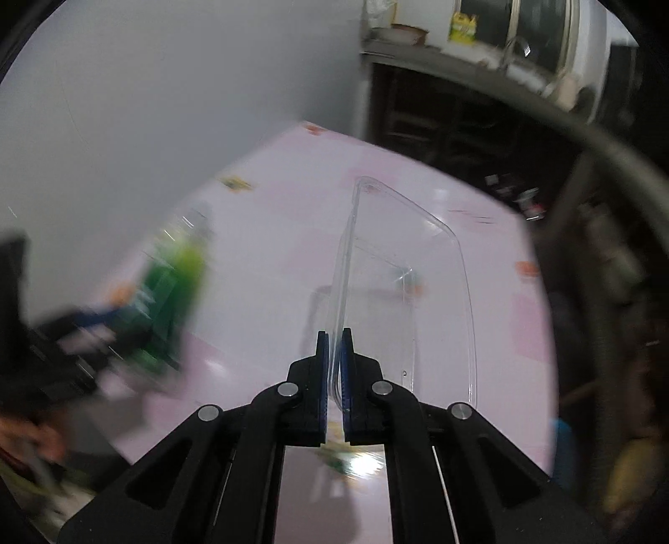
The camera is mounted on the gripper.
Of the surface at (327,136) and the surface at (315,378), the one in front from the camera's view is the surface at (315,378).
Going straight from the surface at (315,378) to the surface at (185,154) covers 44.8 cm.
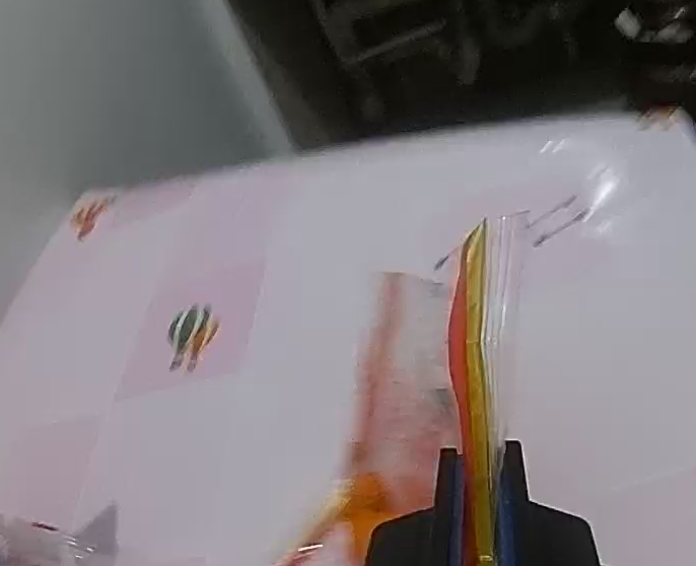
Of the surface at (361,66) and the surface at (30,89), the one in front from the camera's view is the surface at (30,89).
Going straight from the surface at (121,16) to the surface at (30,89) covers 24.3 cm.
